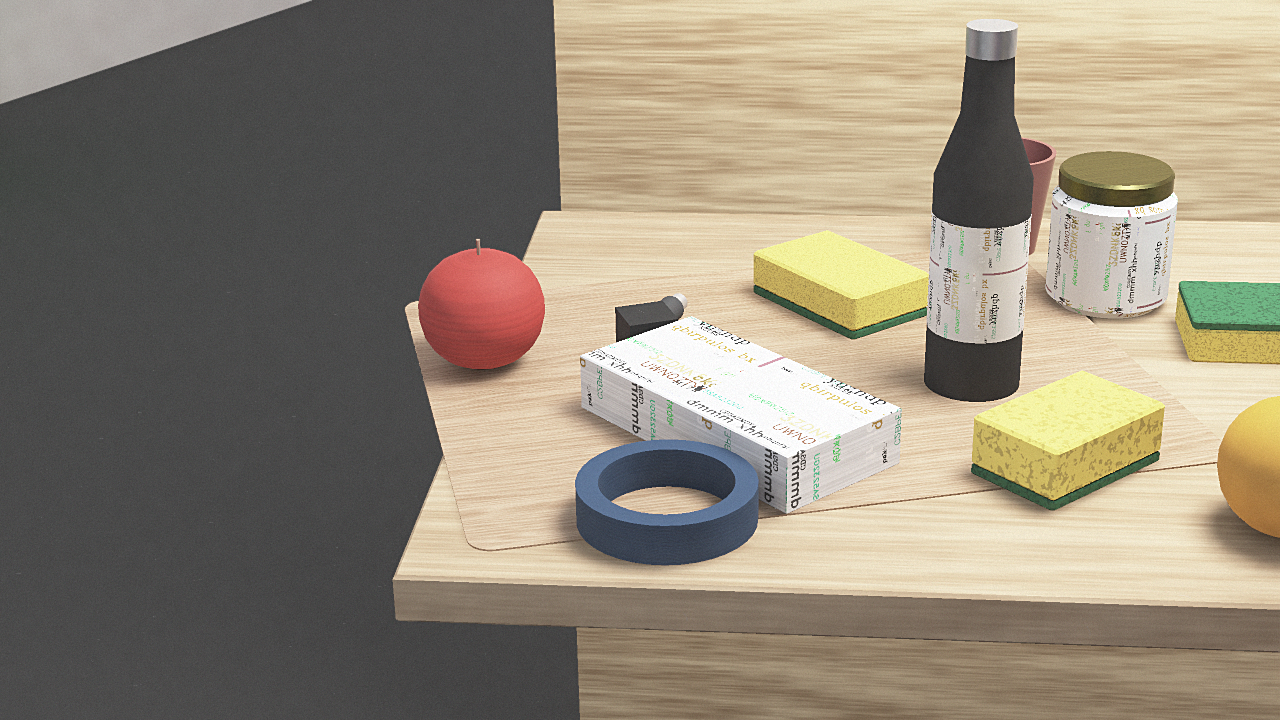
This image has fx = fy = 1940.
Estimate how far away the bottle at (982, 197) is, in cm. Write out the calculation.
Real span ≈ 23.6 cm
Opposite edges: (972, 401), (991, 19)
Apparent span = √((991 − 972)² + (401 − 19)²) = 382 px
Depth = focal length × real span ÷ apparent span = 1940 × 23.6 ÷ 382 = 119.9 cm
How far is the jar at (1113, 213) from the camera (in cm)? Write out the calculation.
Real span ≈ 11.5 cm
Opposite edges: (1105, 317), (1118, 152)
Apparent span = √((1118 − 1105)² + (317 − 152)²) = 166 px
Depth = focal length × real span ÷ apparent span = 1940 × 11.5 ÷ 166 = 134.4 cm
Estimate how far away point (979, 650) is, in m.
1.88
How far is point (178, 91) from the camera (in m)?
4.65
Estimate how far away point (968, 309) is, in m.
1.18
